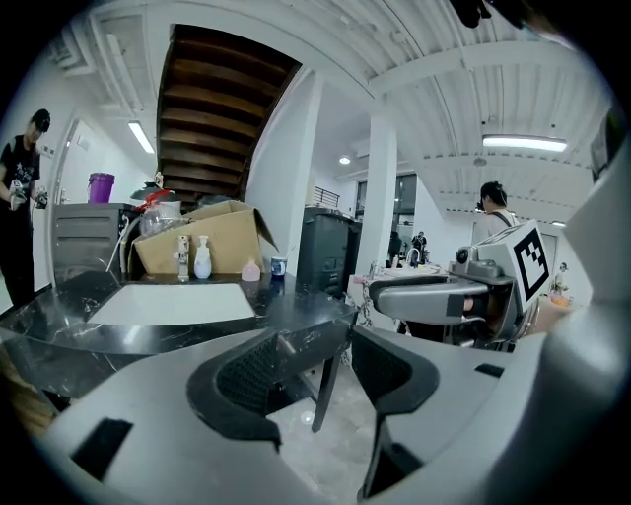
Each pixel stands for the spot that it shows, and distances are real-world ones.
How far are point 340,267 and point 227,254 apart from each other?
43.20 inches

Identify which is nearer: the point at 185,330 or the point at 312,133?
the point at 185,330

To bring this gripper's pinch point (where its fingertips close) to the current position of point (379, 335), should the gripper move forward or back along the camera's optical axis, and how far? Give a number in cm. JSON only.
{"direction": "back", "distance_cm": 3.6}

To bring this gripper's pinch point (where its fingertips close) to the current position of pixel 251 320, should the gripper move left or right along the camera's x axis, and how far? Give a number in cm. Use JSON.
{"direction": "left", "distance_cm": 15.9}

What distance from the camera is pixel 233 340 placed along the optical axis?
0.068 metres

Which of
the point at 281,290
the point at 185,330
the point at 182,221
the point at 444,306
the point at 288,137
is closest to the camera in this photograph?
the point at 444,306

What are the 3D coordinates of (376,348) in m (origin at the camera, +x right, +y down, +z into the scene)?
(0.031, 0.049, 0.066)

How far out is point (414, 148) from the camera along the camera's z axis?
1.976 m

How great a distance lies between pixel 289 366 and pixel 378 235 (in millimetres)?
1370

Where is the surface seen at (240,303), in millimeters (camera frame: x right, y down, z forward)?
(-219, 147, 394)

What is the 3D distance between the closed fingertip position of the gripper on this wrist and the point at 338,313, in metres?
0.340

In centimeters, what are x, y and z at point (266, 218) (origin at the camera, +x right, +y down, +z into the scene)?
(-48.7, -34.5, 142.7)

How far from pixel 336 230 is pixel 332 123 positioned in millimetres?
4181

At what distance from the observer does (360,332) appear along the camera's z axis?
85 mm

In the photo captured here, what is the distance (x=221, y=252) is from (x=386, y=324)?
1.075 metres

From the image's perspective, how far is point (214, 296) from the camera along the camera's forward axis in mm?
403

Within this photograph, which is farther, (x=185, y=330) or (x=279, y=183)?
(x=279, y=183)

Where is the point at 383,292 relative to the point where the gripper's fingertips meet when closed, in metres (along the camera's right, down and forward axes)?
(0.047, -0.021, 0.002)

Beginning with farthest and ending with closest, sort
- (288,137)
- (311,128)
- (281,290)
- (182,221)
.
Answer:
1. (288,137)
2. (311,128)
3. (182,221)
4. (281,290)

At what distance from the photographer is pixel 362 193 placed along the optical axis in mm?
6775

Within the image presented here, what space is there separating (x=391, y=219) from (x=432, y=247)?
5.186 m

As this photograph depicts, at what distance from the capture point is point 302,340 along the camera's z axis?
0.323 metres

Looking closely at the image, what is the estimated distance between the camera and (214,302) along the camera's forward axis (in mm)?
370

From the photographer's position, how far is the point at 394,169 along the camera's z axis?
139.7 cm

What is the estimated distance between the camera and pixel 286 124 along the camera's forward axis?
4.080 feet

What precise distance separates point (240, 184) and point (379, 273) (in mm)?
2410

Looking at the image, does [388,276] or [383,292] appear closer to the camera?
[383,292]
